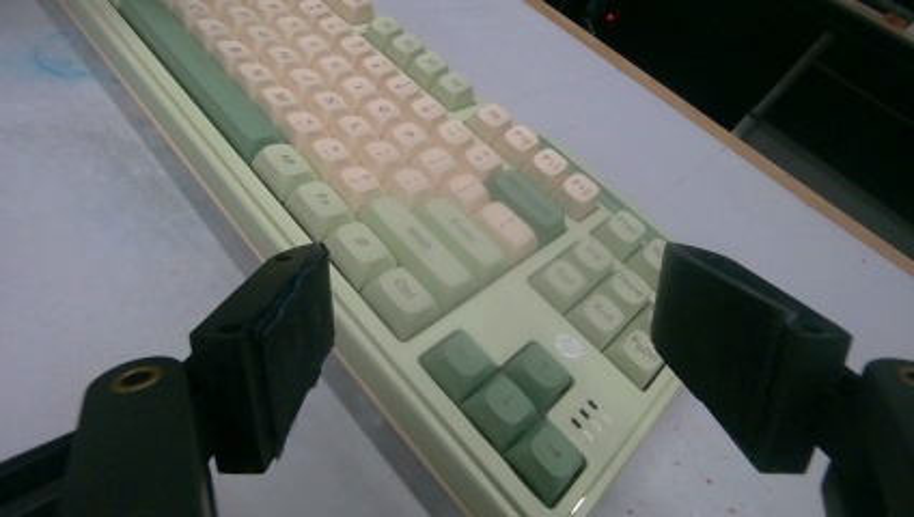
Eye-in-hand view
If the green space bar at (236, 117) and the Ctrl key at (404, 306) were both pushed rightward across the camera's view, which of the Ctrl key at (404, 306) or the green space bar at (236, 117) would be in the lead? the Ctrl key
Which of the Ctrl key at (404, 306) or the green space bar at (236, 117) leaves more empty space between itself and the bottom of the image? the green space bar
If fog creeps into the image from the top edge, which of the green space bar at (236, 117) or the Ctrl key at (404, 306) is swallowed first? the green space bar
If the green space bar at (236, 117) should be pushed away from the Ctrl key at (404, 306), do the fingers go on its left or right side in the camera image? right
